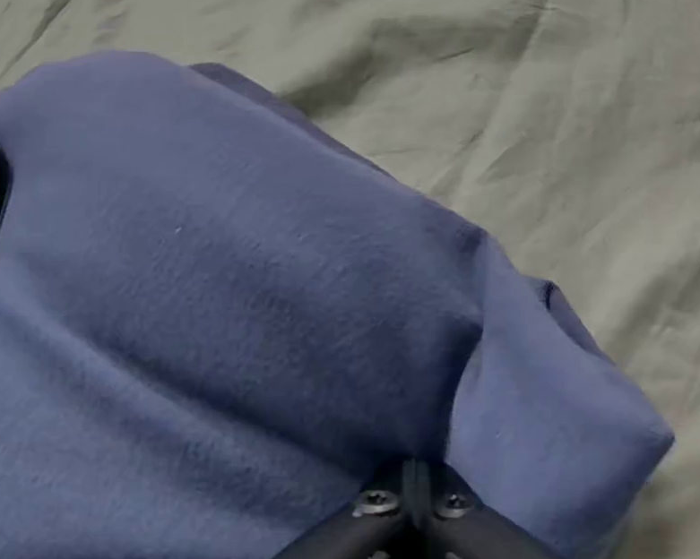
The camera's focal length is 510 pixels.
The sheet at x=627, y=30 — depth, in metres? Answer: roughly 0.158 m
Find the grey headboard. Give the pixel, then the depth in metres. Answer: not found
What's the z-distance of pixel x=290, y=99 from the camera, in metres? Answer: roughly 0.154 m
